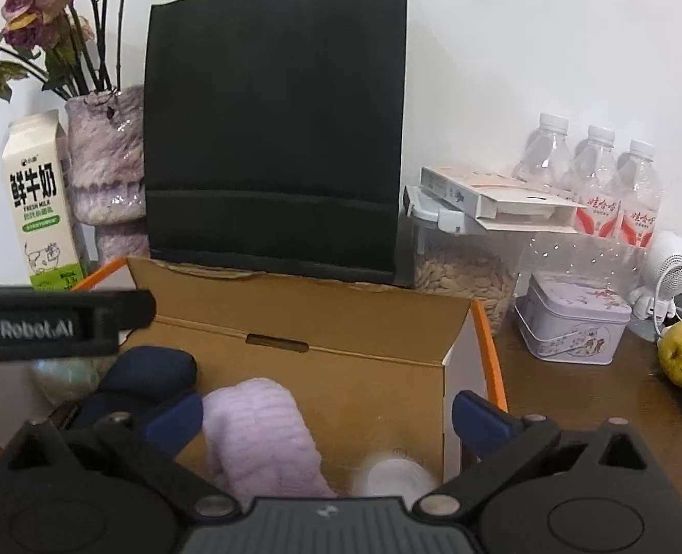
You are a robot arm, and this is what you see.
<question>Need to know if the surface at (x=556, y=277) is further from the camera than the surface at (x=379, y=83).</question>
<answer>Yes</answer>
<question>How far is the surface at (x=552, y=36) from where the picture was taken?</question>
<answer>~314 mm</answer>
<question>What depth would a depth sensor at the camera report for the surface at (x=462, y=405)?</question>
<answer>~119 mm</answer>
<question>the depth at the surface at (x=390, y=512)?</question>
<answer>~52 mm</answer>
